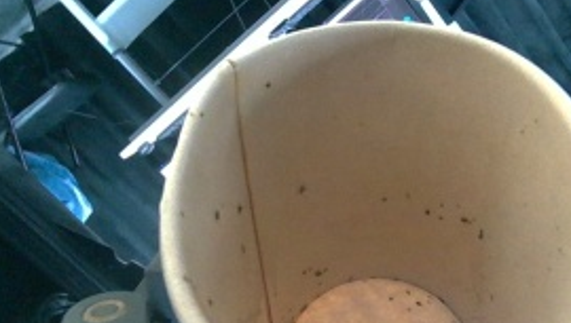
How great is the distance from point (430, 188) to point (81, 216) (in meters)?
1.930

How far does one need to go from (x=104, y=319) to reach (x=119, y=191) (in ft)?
7.742

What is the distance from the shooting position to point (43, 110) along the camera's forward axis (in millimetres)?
1722

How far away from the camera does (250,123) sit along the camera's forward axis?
96 millimetres

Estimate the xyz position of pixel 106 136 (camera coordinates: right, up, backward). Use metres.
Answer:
(-0.819, 0.114, -2.211)

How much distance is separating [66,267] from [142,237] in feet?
3.819

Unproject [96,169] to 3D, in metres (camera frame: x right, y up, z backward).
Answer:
(-0.890, -0.043, -2.261)

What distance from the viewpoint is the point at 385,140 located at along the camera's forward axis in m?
0.122

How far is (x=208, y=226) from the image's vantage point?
88 millimetres

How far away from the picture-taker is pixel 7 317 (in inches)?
44.07

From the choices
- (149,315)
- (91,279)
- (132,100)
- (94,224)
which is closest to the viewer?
(149,315)

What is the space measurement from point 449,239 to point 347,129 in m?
0.051

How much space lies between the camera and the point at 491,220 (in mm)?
110

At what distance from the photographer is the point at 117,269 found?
1.268 meters

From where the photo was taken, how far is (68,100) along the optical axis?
180.2 centimetres

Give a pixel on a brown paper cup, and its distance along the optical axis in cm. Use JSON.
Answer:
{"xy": [388, 229], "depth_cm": 15.2}

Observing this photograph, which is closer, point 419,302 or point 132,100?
point 419,302

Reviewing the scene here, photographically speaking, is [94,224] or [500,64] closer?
[500,64]
